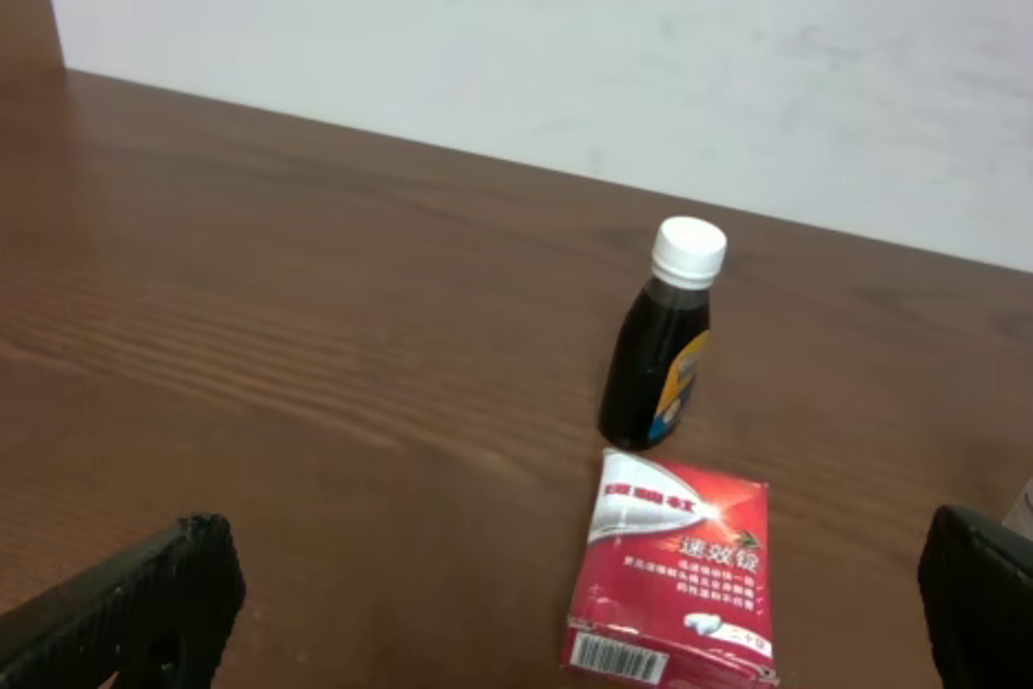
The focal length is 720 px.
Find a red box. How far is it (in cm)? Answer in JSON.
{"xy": [670, 614], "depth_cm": 23.8}
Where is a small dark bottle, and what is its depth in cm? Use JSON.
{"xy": [663, 335], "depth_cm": 32.0}
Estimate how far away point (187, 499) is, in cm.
28.8
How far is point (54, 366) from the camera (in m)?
0.339
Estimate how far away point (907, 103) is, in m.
0.532
